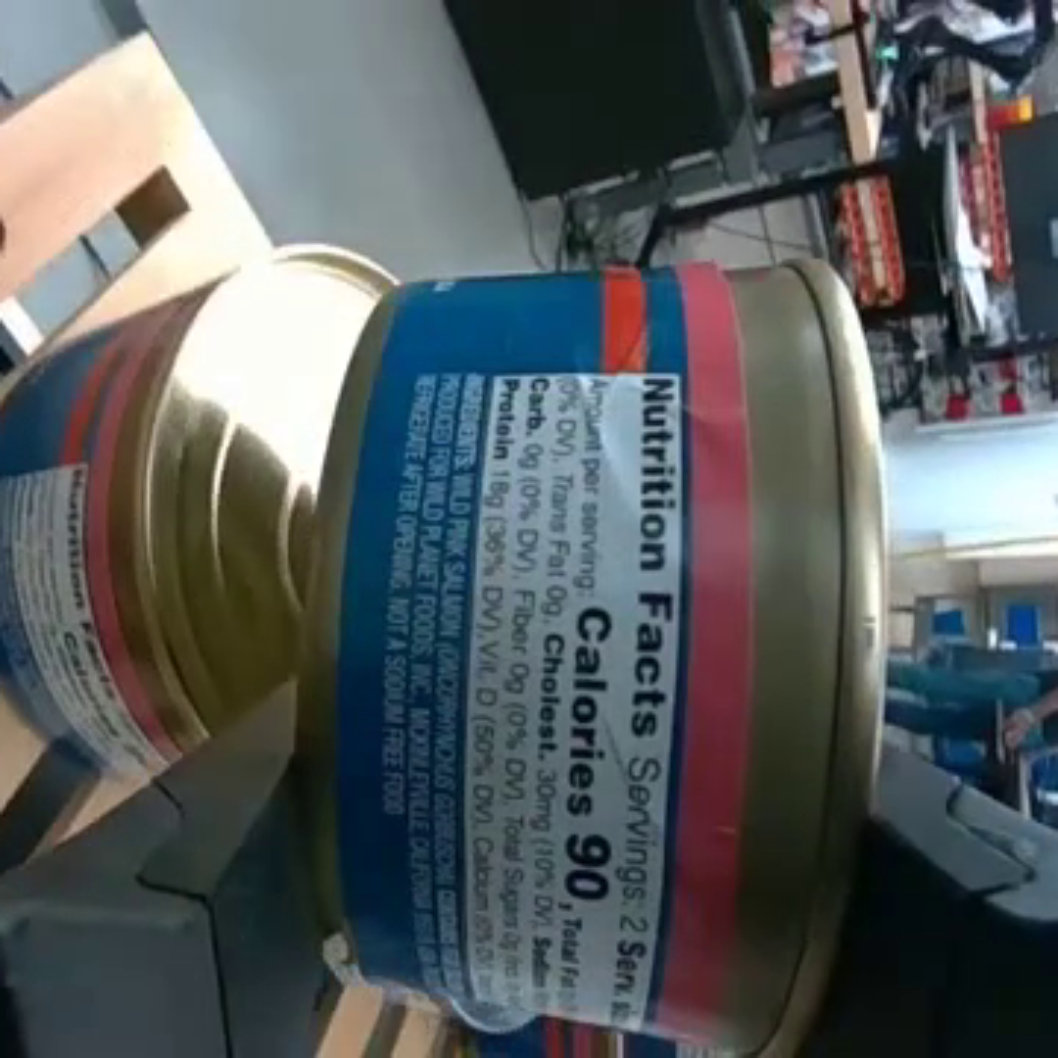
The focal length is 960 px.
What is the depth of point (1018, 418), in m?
5.61
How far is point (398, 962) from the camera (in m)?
0.09
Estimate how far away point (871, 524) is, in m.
0.07
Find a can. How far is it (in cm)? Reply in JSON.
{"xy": [589, 671], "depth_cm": 7.6}
